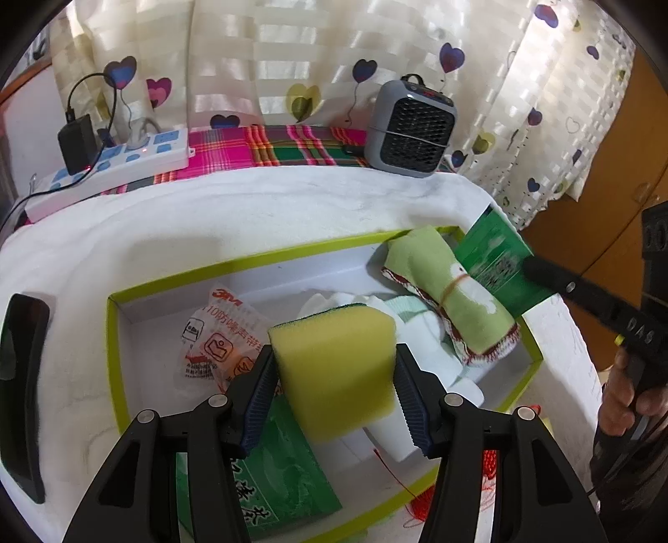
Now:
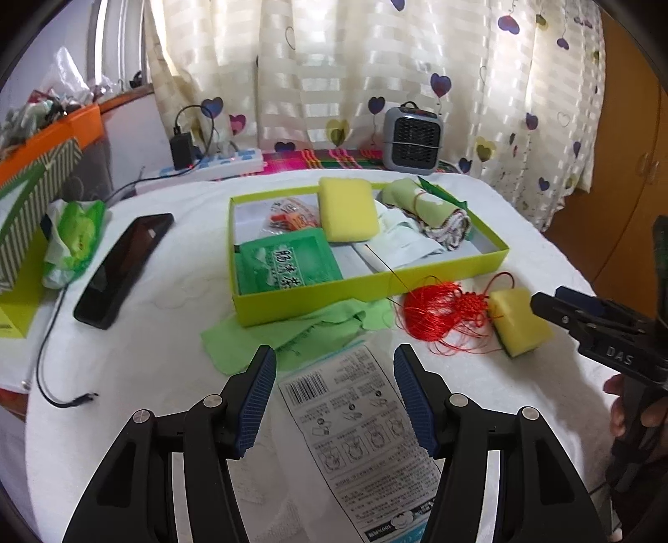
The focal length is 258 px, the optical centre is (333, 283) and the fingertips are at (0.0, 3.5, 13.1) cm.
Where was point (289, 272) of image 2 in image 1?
[244, 497]
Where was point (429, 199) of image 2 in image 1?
[475, 296]
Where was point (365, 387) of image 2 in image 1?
out of view
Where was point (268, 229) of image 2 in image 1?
[185, 389]
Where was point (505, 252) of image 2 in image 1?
[538, 363]
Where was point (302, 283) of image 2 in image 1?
[273, 514]
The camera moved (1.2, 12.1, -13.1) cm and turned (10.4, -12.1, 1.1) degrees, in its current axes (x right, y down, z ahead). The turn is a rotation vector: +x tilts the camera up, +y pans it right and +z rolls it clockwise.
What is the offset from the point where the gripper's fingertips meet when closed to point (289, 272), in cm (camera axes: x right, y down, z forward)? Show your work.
In image 1: (244, 497)
Lens distortion: too large to triangulate
Estimated depth ≈ 20.0 cm
Right of the camera = (x - centre x) * depth / focal length = (289 - 333) * 20.0 / 258 = -3.4 cm
Down from the camera = (y - centre y) * depth / focal length = (272 - 283) * 20.0 / 258 = -0.9 cm
From the fingertips = (right, down, depth) - fingertips = (-3.4, -0.9, 20.0) - (0.0, 3.5, 13.1) = (-3.4, -4.4, 6.9) cm
Between the fingers? no
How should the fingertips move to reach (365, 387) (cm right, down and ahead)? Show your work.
In image 1: out of view, so can't triangulate
Estimated depth ≈ 12.2 cm
Right of the camera ≈ 1.6 cm
Down from the camera ≈ 5.3 cm
From the fingertips = (right, down, depth) - fingertips = (1.6, 5.3, 12.2) - (0.0, 3.5, 13.1) = (1.6, 1.8, -0.9) cm
Between the fingers? maybe
